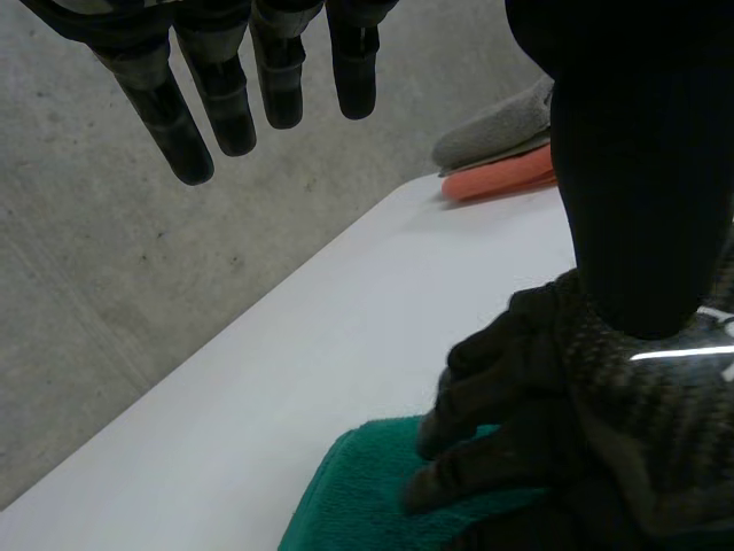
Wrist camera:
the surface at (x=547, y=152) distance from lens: 21.5 inches
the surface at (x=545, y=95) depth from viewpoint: 20.6 inches
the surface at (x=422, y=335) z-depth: 16.2 inches
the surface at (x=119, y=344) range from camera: 23.5 inches
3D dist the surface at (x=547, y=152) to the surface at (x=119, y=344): 23.7 inches
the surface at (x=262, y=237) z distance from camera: 29.5 inches
